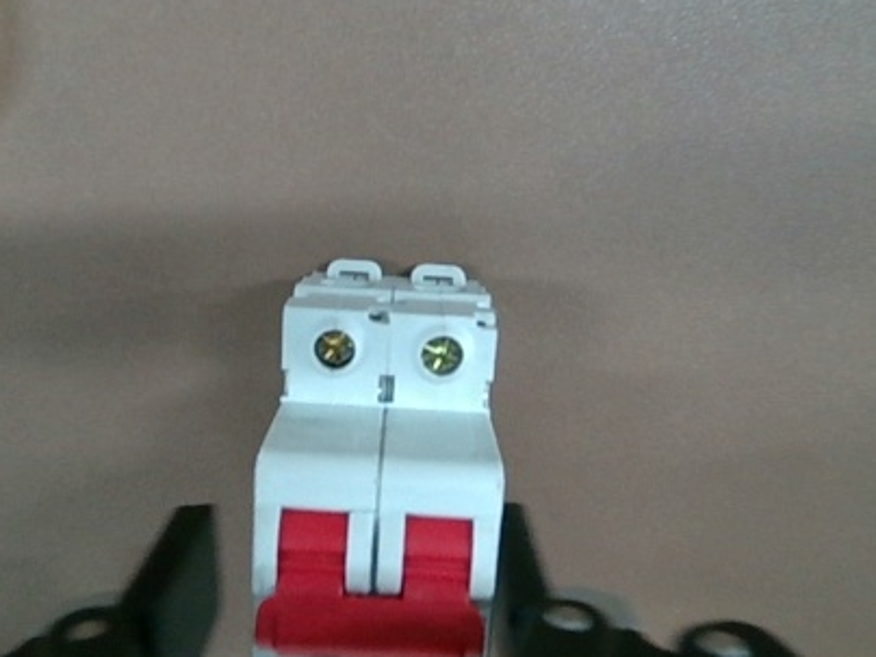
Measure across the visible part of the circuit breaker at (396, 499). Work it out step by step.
Physical size: about 3.5 cm
Edge pixels: (254, 497), (504, 502)
Apparent size = sqrt((504 - 254)^2 + (502 - 497)^2) = 250 px
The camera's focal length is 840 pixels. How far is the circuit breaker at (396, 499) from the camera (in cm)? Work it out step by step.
Depth = focal length * physical size / apparent size = 840 * 3.5 / 250 = 11.8 cm
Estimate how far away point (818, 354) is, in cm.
18.0
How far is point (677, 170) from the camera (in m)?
0.175
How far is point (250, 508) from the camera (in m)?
0.189
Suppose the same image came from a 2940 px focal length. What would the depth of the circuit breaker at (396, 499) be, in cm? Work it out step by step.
Depth = focal length * physical size / apparent size = 2940 * 3.5 / 250 = 41.2 cm
